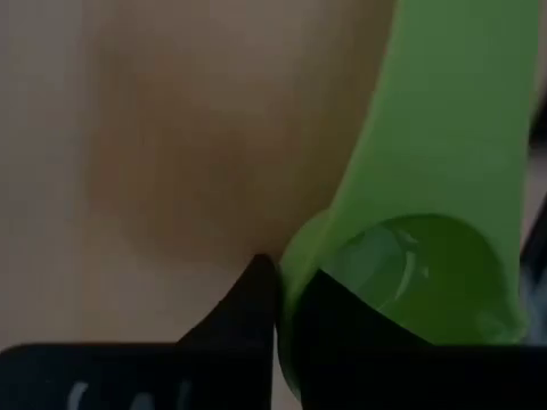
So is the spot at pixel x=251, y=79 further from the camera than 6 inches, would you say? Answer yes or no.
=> no
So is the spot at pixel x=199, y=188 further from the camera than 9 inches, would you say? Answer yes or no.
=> no
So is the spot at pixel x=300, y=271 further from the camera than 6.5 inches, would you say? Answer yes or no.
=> no
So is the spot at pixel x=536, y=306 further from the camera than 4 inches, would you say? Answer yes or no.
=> yes
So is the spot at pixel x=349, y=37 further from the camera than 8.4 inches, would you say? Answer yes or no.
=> no
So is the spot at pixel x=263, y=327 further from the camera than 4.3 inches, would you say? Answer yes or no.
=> no
